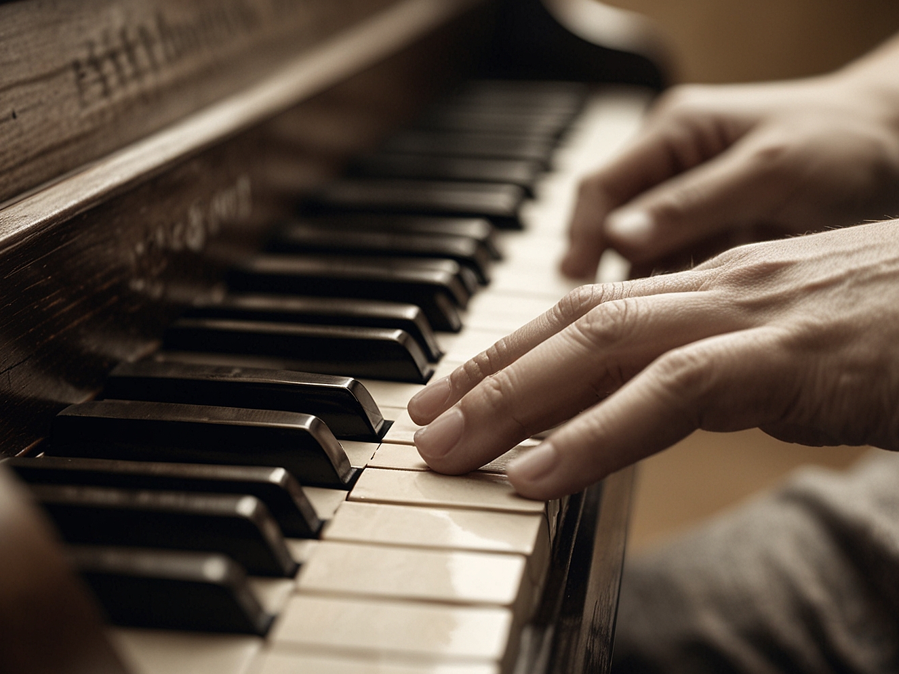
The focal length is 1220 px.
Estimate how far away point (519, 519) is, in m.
0.319
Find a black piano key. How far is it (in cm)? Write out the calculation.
Location: (182, 481)
Edges: (5, 461), (313, 507)
Size in the image = sqrt((313 - 5)^2 + (507 - 461)^2) = 311 px
Real size ≈ 8.1 cm
Depth = focal length * real size / size in the image = 1220 * 8.1 / 311 = 31.8 cm
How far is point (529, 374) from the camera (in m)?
0.338
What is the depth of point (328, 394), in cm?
35.9
